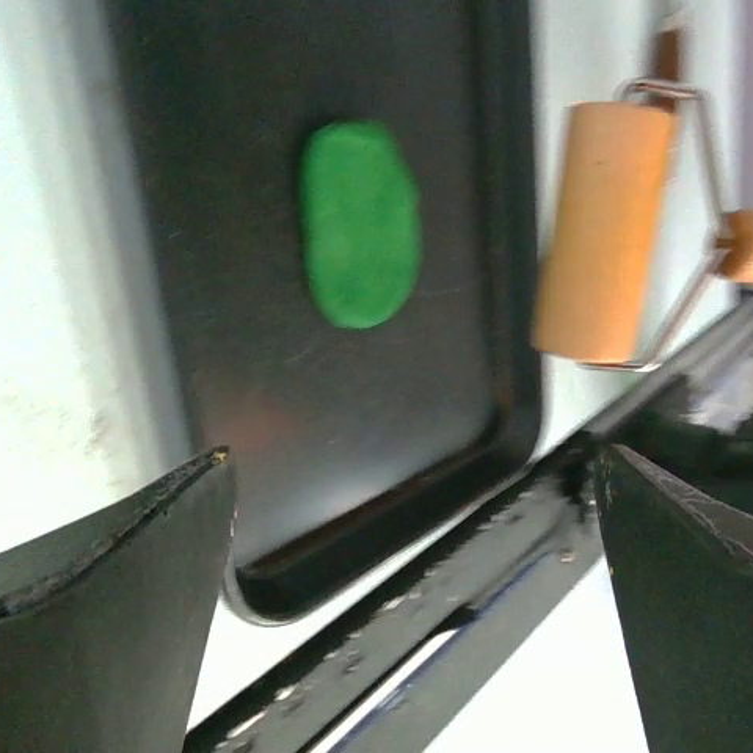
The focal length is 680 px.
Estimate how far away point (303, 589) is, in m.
0.324
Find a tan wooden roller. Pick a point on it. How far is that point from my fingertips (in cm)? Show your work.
Where the fingertips would meet: pixel (415, 458), depth ≈ 14.9 cm
Tan wooden roller: pixel (618, 134), depth ≈ 24.6 cm
Forward = object depth - fingertip depth = 24.6 - 14.9 = 9.7 cm
Right of the fingertips ≈ 7.3 cm
Down from the fingertips ≈ -10.7 cm
Straight-line distance = √(forward² + right² + down²) = √(9.7² + 7.3² + (-10.7)²) = 16.2 cm
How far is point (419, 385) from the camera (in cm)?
38.5
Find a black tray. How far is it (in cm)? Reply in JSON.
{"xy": [378, 422], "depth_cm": 36.6}
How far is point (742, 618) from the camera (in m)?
0.082
